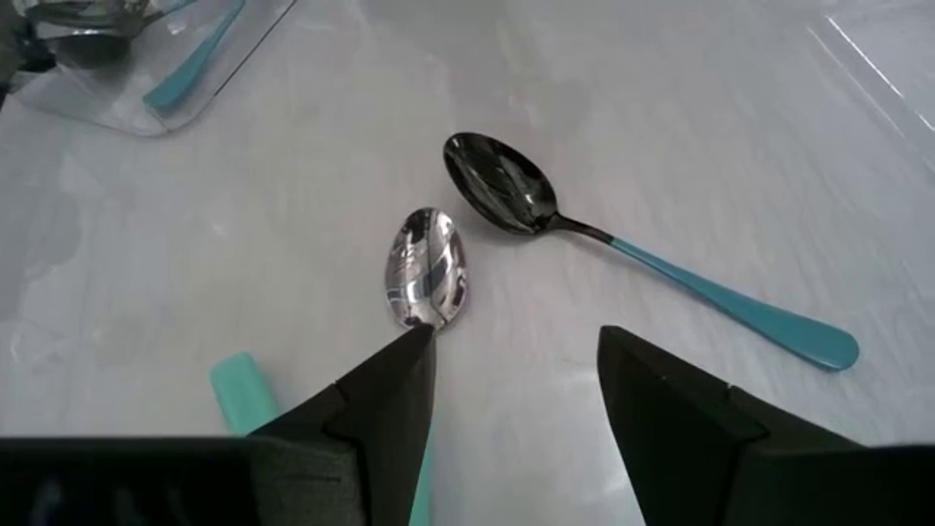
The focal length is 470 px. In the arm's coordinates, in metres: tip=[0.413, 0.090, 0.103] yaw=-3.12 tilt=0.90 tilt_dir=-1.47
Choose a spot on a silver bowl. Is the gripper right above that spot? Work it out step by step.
Silver bowl: at (425, 273)
Where the gripper would land: (521, 436)
Gap right in the image ≈ -0.038 m
Gap up in the image ≈ 0.064 m
Image right, in the arm's axes = (cos(yaw), sin(yaw)) = (cos(-3.12), sin(-3.12)) = (-1.000, -0.022)
Image up, in the arm's axes = (-sin(yaw), cos(yaw)) = (0.022, -1.000)
Move = gap right × image right + gap up × image up = -0.038 × (-1.000, -0.022) + 0.064 × (0.022, -1.000) = (0.039, -0.063) m
Goal = tip + move = (0.413, 0.090) + (0.039, -0.063) = (0.452, 0.027) m
Distance to move = √(0.039² + (-0.063)²) = 0.074 m
Lined up (within 0.02 m)? 0.074 ≥ 0.02, so no
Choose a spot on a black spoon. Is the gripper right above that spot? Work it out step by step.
Black spoon: at (642, 263)
Where the gripper would land: (521, 436)
Gap right in the image ≈ 0.063 m
Gap up in the image ≈ 0.079 m
Image right, in the arm's axes = (cos(yaw), sin(yaw)) = (cos(-3.12), sin(-3.12)) = (-1.000, -0.022)
Image up, in the arm's axes = (-sin(yaw), cos(yaw)) = (0.022, -1.000)
Move = gap right × image right + gap up × image up = 0.063 × (-1.000, -0.022) + 0.079 × (0.022, -1.000) = (-0.061, -0.080) m
Goal = tip + move = (0.413, 0.090) + (-0.061, -0.080) = (0.352, 0.010) m
Distance to move = √((-0.061)² + (-0.080)²) = 0.101 m
Lined up (within 0.02 m)? 0.101 ≥ 0.02, so no
